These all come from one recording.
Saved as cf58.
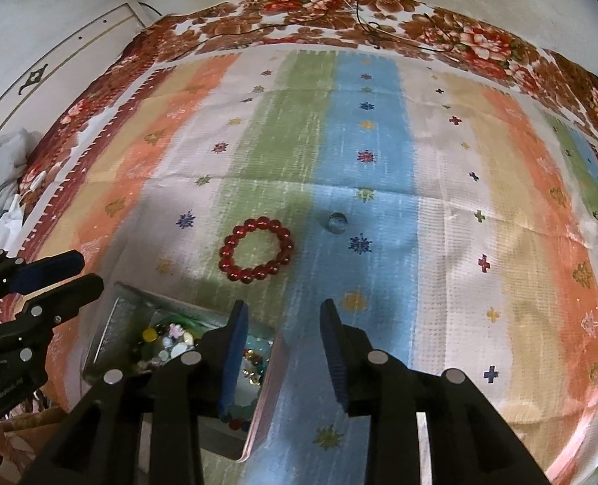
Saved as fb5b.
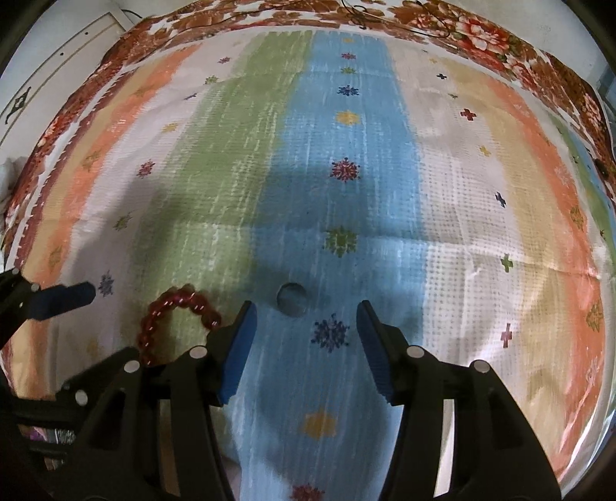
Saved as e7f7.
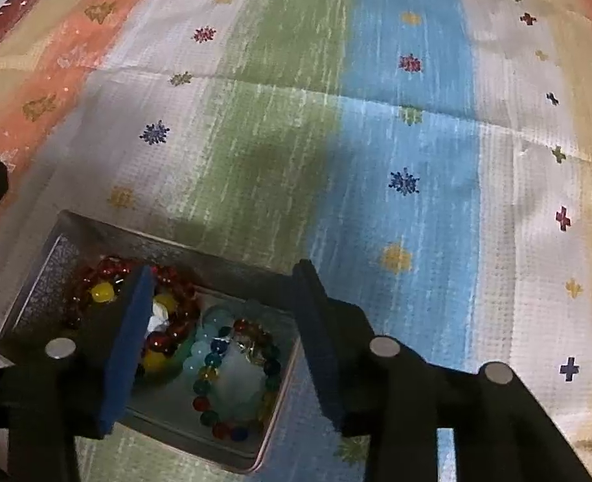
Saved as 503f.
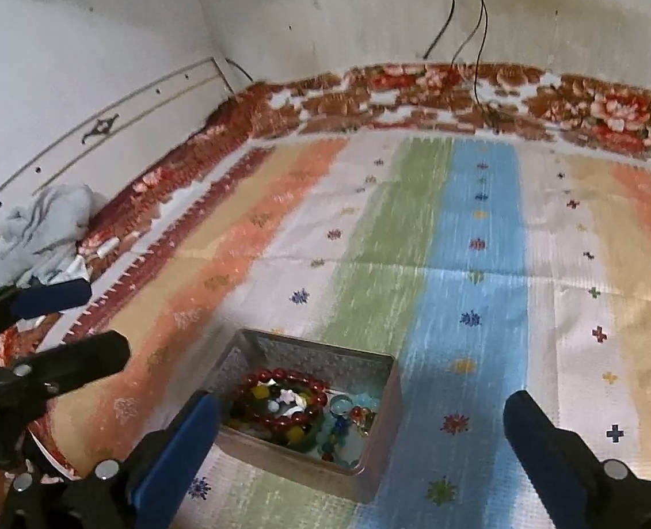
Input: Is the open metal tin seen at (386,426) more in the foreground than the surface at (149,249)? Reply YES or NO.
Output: YES
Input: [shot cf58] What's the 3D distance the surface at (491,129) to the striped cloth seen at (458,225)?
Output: about 23.8 centimetres
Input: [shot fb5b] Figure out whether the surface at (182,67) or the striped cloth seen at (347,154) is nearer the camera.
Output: the striped cloth seen at (347,154)
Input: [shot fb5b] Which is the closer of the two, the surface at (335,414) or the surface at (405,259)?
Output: the surface at (335,414)
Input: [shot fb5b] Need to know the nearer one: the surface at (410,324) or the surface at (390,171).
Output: the surface at (410,324)
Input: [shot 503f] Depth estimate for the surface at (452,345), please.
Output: about 30.9 centimetres
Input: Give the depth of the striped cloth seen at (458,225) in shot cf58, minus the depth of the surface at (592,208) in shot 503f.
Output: -15.9 centimetres
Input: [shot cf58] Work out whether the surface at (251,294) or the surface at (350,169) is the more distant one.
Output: the surface at (350,169)
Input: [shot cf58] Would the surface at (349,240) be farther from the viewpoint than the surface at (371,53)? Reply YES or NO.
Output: NO
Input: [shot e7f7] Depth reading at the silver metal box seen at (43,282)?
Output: about 18.6 centimetres
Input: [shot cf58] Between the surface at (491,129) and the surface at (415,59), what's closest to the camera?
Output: the surface at (491,129)
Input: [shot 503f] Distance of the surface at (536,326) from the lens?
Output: about 29.8 centimetres
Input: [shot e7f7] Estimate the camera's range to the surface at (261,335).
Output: about 22.9 centimetres
